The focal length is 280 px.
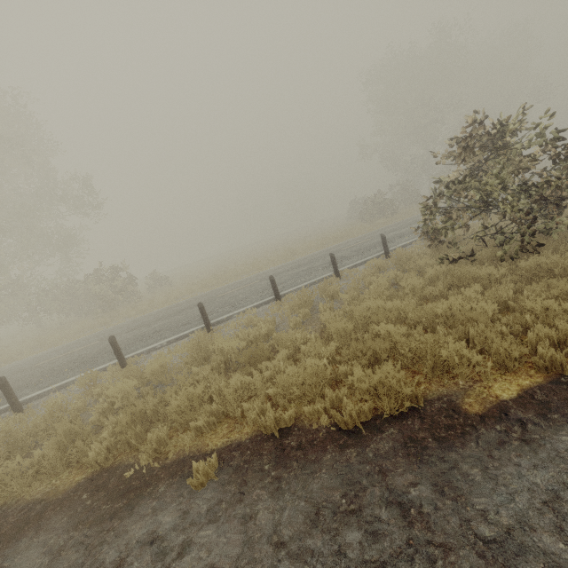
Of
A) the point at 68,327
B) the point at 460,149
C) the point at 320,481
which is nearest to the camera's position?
the point at 320,481

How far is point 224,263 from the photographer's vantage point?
104ft

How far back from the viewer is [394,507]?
2797 millimetres

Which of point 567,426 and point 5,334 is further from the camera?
point 5,334

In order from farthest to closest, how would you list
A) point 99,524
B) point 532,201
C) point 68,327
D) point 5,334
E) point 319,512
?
point 5,334, point 68,327, point 532,201, point 99,524, point 319,512

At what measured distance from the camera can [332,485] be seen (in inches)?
126

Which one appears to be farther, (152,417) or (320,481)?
(152,417)

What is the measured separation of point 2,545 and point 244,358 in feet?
13.2

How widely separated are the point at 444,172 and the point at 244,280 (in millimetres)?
29286

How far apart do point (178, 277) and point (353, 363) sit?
96.8ft

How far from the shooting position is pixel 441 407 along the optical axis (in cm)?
374

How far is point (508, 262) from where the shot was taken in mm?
7086

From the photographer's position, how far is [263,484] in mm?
3467

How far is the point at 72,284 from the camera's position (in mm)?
21078

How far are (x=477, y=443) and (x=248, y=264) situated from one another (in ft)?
69.7

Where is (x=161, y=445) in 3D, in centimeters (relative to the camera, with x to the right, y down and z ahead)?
(-198, 262, 461)

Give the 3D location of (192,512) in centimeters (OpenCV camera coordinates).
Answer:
(-110, 273, 340)

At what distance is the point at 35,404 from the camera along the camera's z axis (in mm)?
7680

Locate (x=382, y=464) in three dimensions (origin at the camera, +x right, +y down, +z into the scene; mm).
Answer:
(1128, 2059, 3238)

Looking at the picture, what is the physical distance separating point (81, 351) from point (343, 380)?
10.7 meters

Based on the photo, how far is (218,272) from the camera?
973 inches

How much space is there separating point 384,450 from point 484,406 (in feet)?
4.51

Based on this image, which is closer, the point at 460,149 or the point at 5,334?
the point at 460,149
